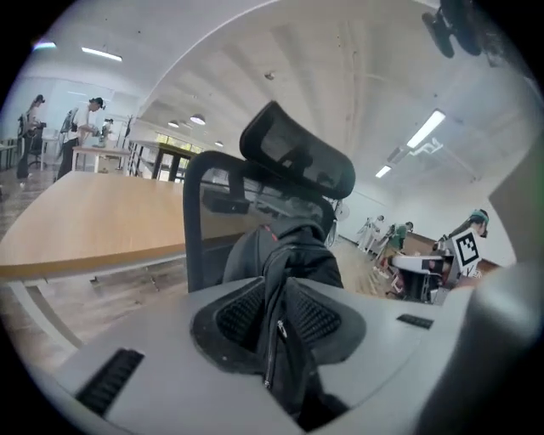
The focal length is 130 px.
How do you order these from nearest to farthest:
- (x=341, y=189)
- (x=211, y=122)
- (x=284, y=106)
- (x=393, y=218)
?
(x=341, y=189) → (x=284, y=106) → (x=393, y=218) → (x=211, y=122)

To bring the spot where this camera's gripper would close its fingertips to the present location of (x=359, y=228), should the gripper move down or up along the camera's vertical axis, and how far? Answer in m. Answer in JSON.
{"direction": "down", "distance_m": 0.419}

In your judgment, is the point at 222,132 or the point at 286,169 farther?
the point at 222,132

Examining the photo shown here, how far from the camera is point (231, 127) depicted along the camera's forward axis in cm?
588.5

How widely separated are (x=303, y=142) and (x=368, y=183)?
6.224m

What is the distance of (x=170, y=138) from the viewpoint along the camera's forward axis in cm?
536.8

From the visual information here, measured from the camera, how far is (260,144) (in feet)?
0.795

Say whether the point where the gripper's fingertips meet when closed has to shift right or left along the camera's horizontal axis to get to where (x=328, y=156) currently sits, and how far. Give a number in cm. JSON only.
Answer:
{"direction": "right", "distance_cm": 16.0}

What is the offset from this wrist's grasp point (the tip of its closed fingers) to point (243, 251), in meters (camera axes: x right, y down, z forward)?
(-0.067, 0.013, 0.130)

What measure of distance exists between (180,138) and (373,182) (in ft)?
32.763

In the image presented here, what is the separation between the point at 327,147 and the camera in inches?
14.19

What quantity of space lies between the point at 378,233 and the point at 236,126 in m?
8.187

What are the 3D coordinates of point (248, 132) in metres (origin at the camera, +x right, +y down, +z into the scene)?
(-0.046, -0.154, 0.205)

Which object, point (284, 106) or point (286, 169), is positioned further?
point (284, 106)

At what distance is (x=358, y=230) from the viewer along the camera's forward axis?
5032 millimetres

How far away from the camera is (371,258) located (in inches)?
148.98

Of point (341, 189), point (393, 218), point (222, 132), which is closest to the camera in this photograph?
point (341, 189)

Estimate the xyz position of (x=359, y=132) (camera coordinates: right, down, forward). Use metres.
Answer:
(2.555, -2.550, 2.999)

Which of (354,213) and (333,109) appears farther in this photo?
(354,213)

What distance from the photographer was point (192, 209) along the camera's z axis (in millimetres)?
260

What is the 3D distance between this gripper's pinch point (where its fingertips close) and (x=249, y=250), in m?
0.145

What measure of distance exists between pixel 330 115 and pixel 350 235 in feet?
15.521

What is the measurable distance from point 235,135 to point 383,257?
8.793m

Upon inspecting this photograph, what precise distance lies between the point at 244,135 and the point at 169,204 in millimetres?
512

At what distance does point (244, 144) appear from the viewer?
219 millimetres

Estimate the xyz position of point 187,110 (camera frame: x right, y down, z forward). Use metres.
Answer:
(-3.936, -4.845, 4.162)

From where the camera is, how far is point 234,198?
313 mm
